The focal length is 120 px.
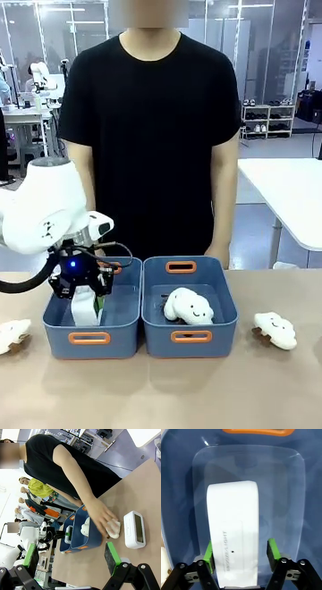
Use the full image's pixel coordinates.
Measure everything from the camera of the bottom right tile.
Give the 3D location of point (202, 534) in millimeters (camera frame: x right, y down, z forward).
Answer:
(-62, 40, 186)

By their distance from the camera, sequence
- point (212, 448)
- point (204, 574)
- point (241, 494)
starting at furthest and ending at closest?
point (212, 448) > point (241, 494) > point (204, 574)

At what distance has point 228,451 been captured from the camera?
16.4 centimetres

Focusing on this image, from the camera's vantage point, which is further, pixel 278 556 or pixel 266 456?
pixel 266 456

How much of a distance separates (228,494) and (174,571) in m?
0.083

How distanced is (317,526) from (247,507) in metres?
0.122

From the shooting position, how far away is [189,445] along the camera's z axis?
12.4 centimetres

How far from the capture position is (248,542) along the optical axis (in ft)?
0.370

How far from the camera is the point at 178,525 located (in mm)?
124

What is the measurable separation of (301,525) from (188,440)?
8.46 inches

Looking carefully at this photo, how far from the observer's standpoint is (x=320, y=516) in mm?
148

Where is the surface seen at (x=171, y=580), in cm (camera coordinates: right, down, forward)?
(-5.5, 5.6, 7.3)

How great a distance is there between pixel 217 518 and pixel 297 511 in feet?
0.473

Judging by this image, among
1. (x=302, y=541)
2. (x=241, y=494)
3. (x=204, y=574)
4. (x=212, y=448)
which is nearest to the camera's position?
(x=204, y=574)

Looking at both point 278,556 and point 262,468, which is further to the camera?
point 262,468

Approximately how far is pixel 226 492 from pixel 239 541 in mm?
46

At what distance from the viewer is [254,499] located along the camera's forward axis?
0.350 feet

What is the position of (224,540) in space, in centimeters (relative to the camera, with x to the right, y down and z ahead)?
(-1.6, 2.9, 11.1)

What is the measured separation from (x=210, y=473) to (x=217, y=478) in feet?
0.042

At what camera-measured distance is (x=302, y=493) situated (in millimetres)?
186

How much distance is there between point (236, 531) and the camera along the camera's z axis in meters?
0.110

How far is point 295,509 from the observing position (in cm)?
19.1

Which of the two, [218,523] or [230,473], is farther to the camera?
[230,473]
